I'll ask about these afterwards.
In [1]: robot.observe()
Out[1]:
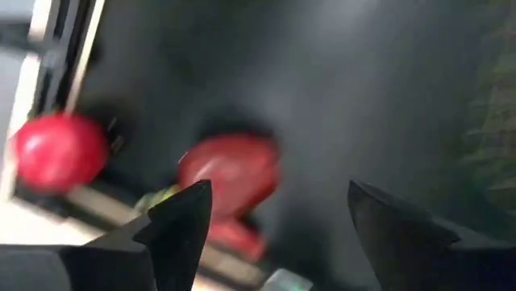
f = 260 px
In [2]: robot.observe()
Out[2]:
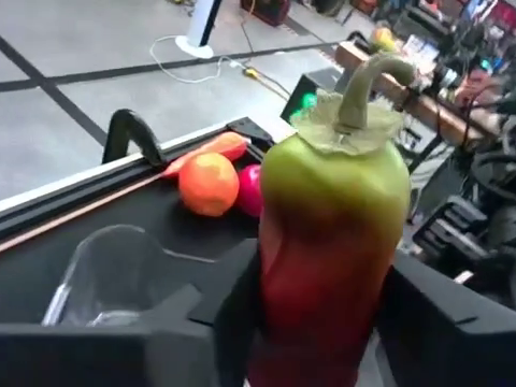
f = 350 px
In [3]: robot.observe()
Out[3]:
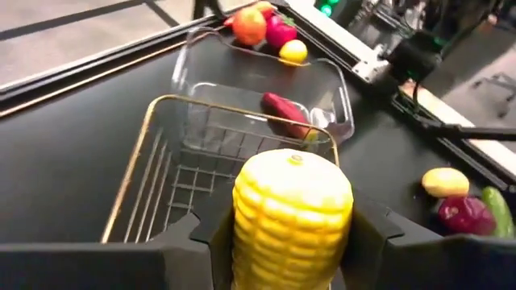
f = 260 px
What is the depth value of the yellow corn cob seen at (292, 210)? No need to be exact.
0.07 m.
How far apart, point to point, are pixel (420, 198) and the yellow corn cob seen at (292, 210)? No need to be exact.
0.50 m.
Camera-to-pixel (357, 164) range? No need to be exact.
0.48 m.
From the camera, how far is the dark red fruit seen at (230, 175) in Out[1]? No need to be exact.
0.22 m.
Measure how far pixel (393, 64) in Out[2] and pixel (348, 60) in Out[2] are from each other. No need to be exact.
1.44 m.
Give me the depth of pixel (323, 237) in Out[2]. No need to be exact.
0.07 m.
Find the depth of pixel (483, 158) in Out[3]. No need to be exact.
0.56 m.
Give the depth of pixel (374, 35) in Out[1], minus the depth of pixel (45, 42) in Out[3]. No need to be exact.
-1.25 m.
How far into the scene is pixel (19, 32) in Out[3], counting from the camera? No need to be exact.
1.45 m.
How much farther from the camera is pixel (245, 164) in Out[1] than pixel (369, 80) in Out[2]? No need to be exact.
0.14 m.
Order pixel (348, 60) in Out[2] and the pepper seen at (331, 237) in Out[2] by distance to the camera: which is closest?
The pepper seen at (331, 237) in Out[2].
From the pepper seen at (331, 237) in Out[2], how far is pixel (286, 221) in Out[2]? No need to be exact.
0.01 m.
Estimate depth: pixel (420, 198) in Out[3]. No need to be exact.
0.47 m.
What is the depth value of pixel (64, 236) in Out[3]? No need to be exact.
0.30 m.
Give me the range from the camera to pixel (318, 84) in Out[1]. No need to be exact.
0.23 m.
